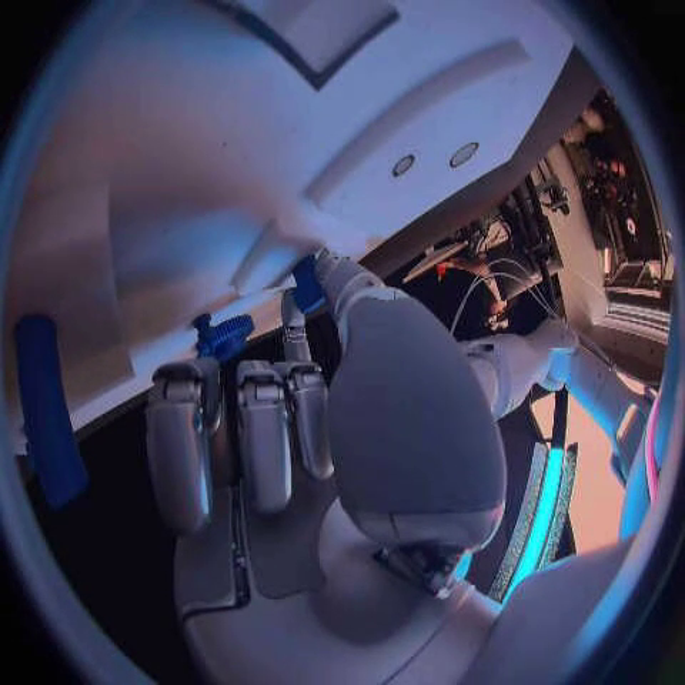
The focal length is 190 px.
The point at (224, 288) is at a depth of 109 millimeters.
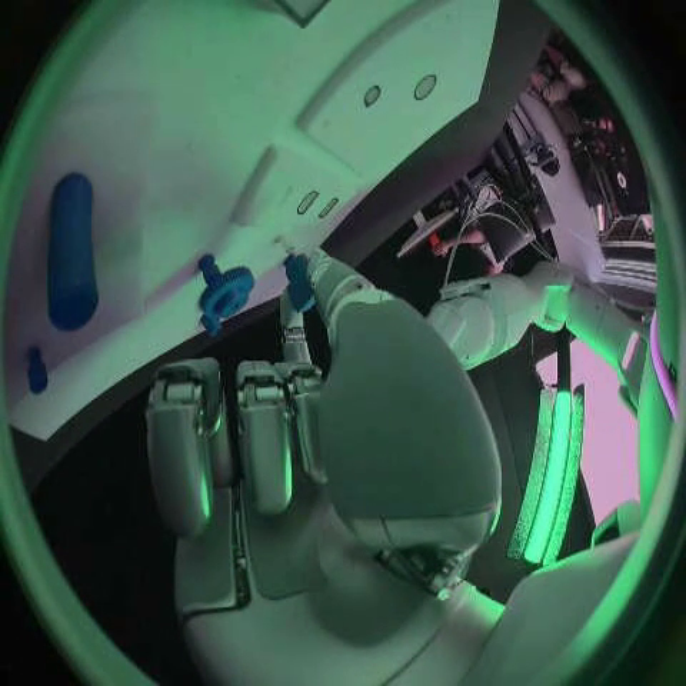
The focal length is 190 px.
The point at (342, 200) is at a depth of 187 millimeters.
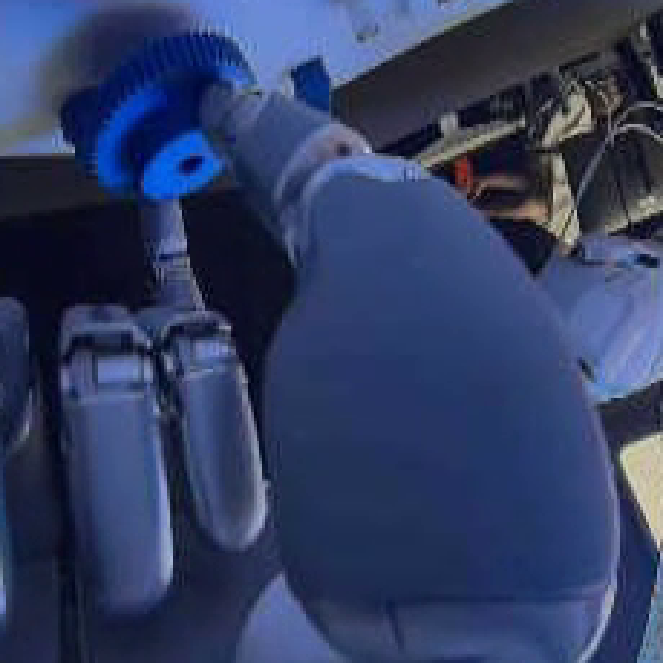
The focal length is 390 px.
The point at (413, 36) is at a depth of 203 millimeters.
